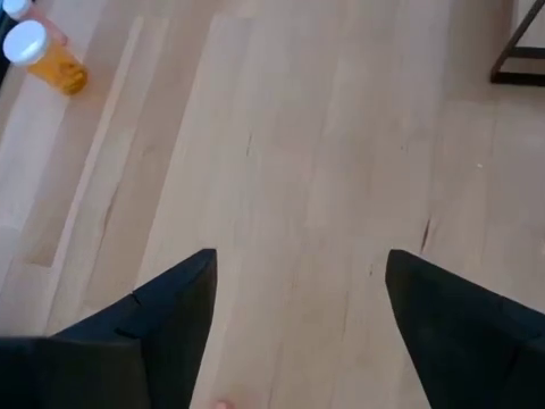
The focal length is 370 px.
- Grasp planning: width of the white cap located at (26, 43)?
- 1.7 inches
